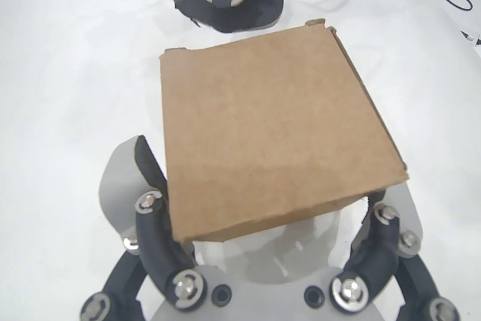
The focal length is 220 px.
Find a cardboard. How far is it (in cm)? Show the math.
Location: (276, 133)
Opposite edges: (166, 151), (375, 109)
Size in the image = sqrt((375 - 166)^2 + (151 - 109)^2) = 213 px
Actual size: about 8.4 cm
Distance from the camera = focal length * actual size / size in the image = 220 * 8.4 / 213 = 8.7 cm
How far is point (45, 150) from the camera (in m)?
0.16
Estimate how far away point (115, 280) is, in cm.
7.2
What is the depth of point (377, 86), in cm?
19.0
